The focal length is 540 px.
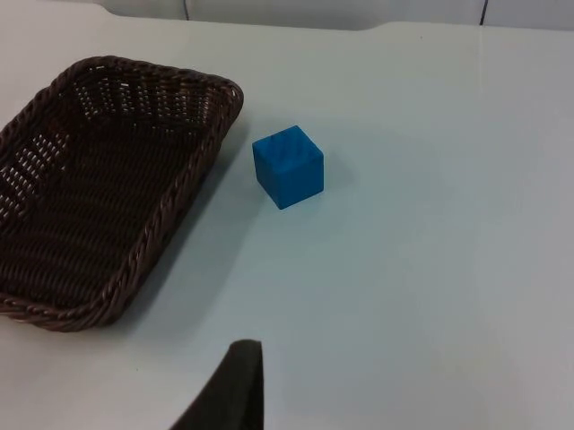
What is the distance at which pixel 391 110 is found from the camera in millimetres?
599

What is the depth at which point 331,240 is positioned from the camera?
1.589ft

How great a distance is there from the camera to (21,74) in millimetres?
673

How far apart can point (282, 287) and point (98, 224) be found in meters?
0.178

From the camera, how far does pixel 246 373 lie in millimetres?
98

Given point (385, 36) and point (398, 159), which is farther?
point (385, 36)

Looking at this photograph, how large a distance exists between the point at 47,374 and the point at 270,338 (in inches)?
6.63

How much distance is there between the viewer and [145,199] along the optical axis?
0.509 m

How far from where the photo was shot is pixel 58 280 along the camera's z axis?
1.478 ft

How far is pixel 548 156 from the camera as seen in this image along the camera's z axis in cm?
54.1

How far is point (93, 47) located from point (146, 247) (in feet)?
1.365

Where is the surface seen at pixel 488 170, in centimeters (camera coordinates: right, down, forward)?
(19.5, -5.8, 53.2)

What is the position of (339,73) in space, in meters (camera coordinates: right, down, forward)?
(0.063, -0.187, 0.649)

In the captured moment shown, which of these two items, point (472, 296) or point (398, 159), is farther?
point (398, 159)

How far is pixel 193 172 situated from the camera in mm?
451

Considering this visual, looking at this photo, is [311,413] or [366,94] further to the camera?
[366,94]

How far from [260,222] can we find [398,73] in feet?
0.900
